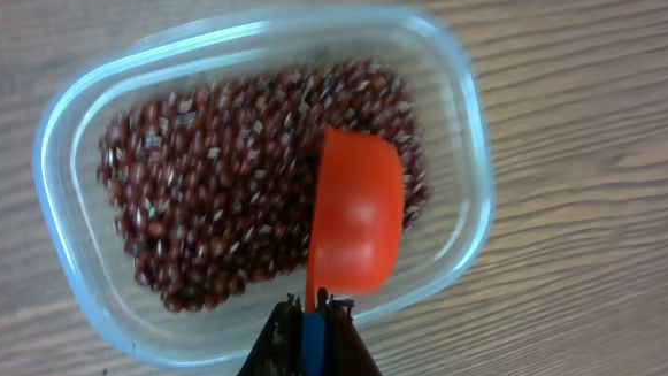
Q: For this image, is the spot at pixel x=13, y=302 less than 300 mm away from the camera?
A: Yes
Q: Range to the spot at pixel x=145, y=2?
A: 180 mm
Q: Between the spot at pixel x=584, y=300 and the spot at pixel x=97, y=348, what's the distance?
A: 307 mm
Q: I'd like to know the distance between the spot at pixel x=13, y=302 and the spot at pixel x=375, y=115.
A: 205 mm
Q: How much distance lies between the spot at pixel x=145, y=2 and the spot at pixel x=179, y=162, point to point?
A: 92 mm
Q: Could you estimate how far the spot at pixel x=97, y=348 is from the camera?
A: 195 mm
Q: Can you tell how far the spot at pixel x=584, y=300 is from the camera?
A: 261 mm
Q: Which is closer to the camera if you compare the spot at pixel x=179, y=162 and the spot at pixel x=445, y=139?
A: The spot at pixel x=179, y=162
